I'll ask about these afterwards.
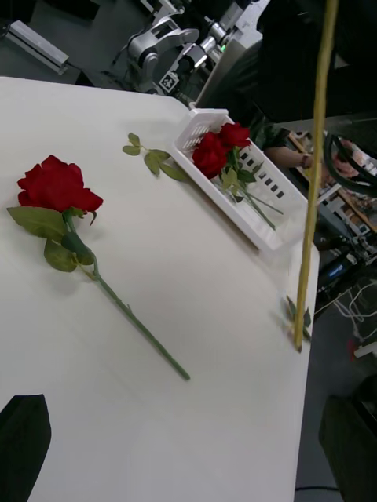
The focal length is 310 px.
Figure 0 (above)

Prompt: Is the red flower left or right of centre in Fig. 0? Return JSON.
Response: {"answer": "left"}

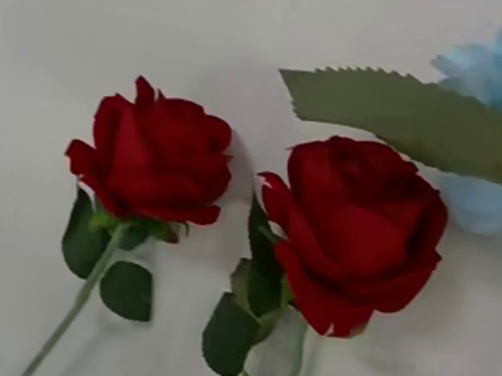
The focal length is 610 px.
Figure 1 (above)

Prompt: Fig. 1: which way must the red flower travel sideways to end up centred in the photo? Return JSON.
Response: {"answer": "left"}

